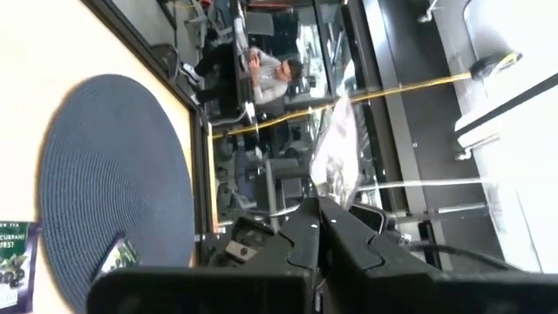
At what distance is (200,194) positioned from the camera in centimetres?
65.4

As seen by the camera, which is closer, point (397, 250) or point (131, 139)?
point (397, 250)

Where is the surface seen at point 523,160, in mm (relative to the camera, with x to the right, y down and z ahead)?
(2171, 9, 2504)

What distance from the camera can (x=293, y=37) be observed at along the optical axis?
3.356 m

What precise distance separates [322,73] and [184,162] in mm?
2919

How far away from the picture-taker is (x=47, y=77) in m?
0.290

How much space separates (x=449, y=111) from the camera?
297.7cm

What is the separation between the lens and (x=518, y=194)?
260.3 cm

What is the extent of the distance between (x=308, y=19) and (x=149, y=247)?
3522 millimetres

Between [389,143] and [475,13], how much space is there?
1492 mm

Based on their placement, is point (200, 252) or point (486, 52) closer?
point (200, 252)

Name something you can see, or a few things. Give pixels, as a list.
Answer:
- sachet (329, 187)

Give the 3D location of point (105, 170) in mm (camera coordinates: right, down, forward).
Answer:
(-224, 14, 358)

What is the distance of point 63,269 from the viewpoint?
277 millimetres

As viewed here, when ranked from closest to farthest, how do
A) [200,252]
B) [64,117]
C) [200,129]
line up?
[64,117], [200,252], [200,129]

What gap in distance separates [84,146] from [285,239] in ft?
1.141

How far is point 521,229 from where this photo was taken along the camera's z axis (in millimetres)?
2598

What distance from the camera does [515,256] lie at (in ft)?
8.718
